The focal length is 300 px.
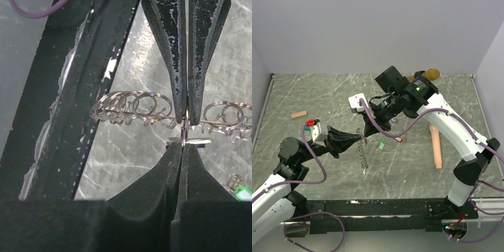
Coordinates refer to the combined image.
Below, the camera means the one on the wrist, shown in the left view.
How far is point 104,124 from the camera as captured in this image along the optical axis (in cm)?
45.9

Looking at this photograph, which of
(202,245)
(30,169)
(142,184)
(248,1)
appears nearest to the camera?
(202,245)

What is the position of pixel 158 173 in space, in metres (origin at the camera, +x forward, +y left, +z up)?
(0.103, -0.011, -0.016)

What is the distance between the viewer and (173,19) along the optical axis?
12.3 cm

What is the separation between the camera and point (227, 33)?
0.42m

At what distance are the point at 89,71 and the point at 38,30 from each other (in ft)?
0.32

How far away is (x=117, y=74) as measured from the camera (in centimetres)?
45.5

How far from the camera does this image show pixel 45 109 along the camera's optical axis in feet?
1.56

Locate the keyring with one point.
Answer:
(243,120)

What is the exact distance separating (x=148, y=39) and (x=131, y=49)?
0.03 m

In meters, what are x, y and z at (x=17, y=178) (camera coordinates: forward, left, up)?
(0.485, 0.152, -0.075)

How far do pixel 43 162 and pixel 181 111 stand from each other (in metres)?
0.37

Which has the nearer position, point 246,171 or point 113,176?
point 246,171

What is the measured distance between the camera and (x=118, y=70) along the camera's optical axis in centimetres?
45.5

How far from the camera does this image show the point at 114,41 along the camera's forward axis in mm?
455

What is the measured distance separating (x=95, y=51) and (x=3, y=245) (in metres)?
0.44

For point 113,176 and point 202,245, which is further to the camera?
point 113,176

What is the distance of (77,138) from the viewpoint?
468 mm
